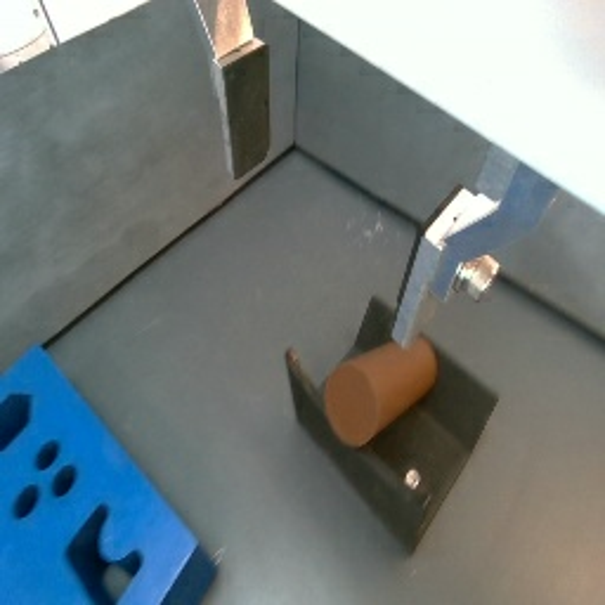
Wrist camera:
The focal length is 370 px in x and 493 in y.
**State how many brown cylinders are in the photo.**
There is one brown cylinder.

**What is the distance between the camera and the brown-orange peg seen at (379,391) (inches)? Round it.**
9 inches.

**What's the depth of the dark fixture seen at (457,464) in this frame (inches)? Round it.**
11 inches.

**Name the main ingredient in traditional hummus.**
Chickpeas

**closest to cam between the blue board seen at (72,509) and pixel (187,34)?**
The blue board seen at (72,509).

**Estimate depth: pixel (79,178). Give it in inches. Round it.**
17 inches.

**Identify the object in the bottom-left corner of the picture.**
It is a blue block or board with holes and cutouts in it.

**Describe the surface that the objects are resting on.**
They are resting on a flat, smooth grey surface with grey walls around it.

